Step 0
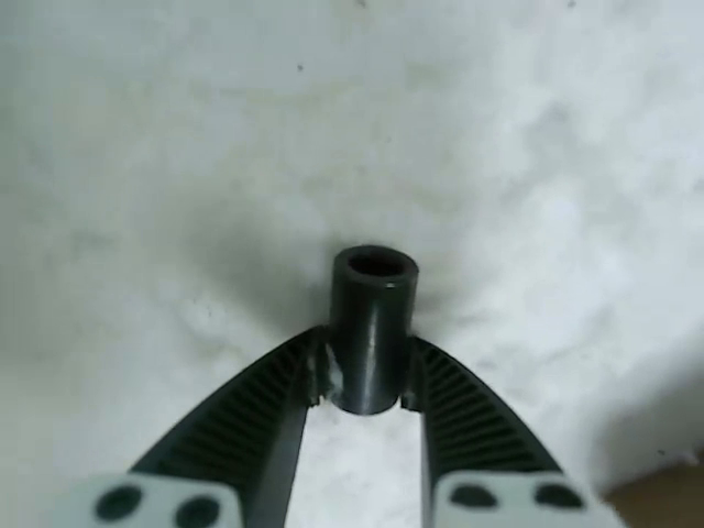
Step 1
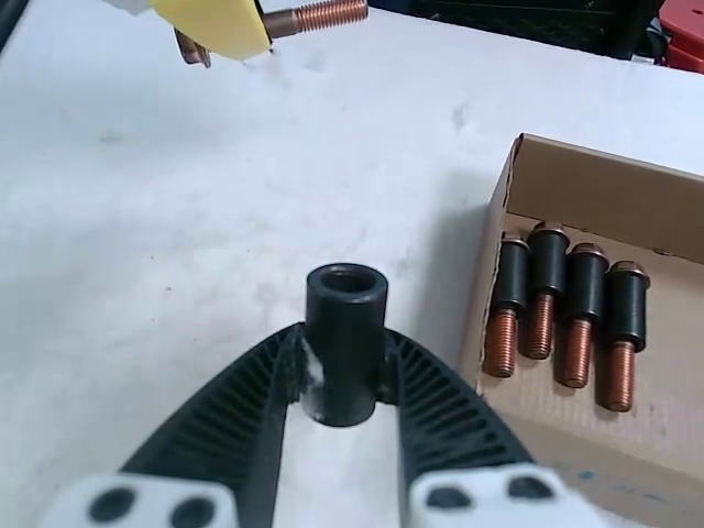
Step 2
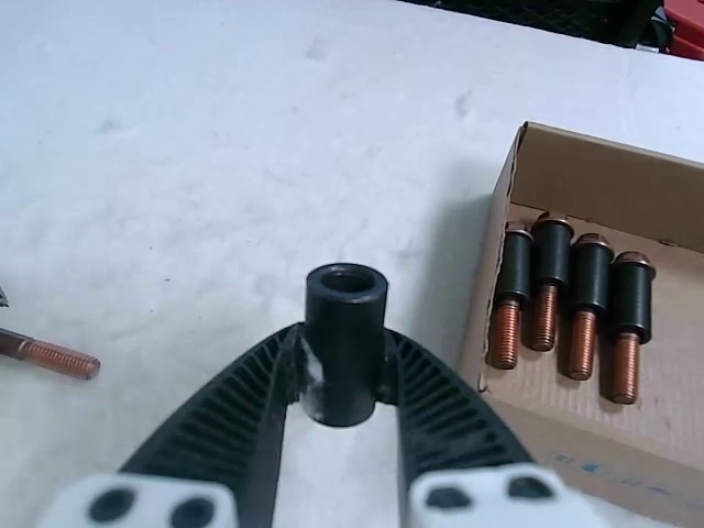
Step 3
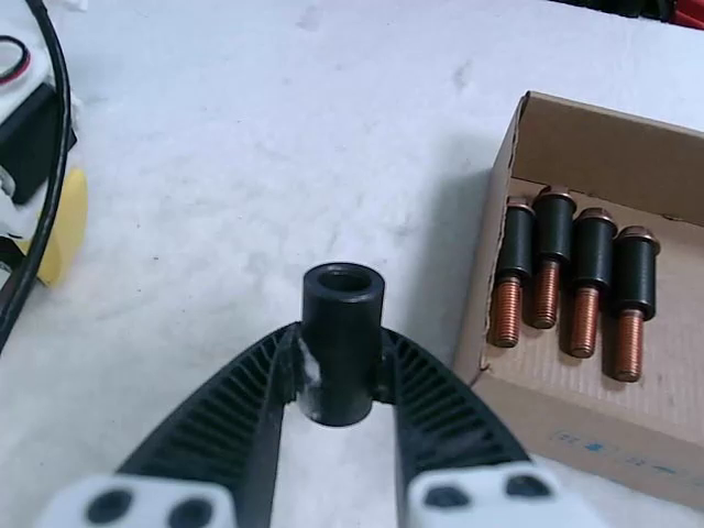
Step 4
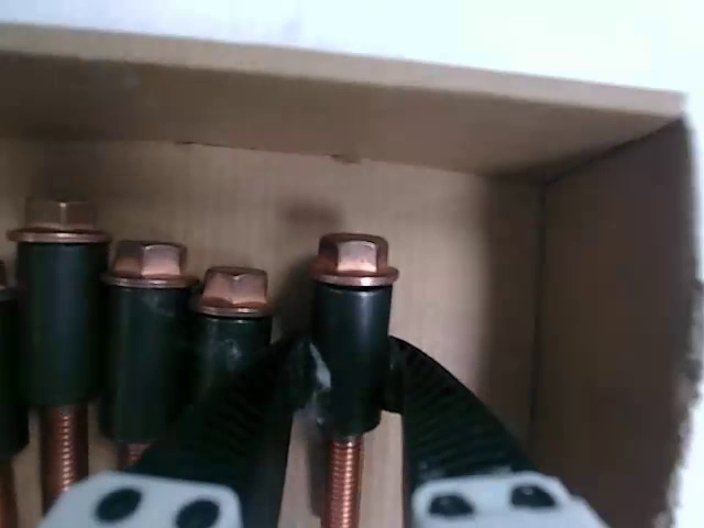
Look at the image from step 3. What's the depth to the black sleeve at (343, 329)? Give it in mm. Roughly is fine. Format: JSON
{"estimate_mm": 110}
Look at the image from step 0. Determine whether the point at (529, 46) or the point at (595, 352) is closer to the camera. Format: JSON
{"estimate": "point at (529, 46)"}
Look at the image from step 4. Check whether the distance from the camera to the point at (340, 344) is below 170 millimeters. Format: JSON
{"estimate": true}
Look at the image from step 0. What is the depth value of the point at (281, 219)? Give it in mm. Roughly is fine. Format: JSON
{"estimate_mm": 102}
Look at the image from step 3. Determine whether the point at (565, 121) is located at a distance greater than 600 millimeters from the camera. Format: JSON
{"estimate": false}
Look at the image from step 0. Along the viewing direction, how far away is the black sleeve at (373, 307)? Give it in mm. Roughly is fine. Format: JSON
{"estimate_mm": 97}
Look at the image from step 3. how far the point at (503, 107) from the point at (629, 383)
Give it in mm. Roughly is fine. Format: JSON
{"estimate_mm": 176}
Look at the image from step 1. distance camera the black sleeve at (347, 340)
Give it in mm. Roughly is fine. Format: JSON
{"estimate_mm": 121}
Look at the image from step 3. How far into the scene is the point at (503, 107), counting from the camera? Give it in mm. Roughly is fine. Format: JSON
{"estimate_mm": 302}
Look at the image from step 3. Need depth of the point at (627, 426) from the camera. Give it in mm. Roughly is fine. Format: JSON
{"estimate_mm": 148}
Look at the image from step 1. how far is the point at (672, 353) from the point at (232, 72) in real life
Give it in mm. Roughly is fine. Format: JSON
{"estimate_mm": 313}
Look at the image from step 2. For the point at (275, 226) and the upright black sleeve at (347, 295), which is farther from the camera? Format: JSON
{"estimate": "point at (275, 226)"}
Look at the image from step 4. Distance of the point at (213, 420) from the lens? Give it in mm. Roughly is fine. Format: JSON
{"estimate_mm": 93}
